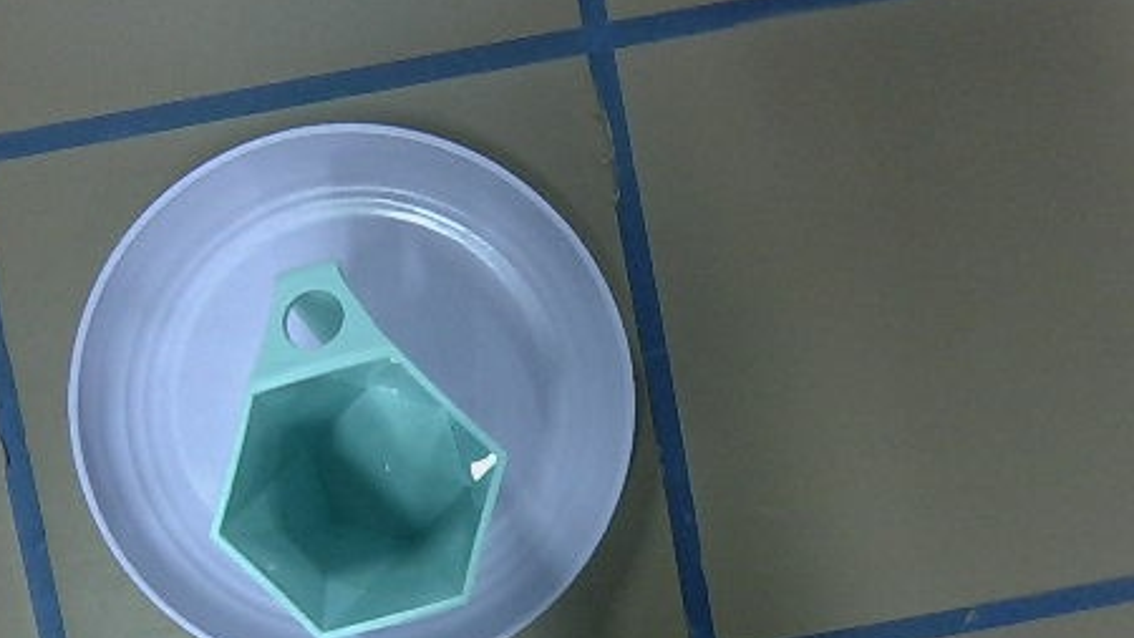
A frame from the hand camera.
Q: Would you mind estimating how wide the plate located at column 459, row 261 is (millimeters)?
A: 197 mm
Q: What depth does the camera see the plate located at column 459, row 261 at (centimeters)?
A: 42.8 cm
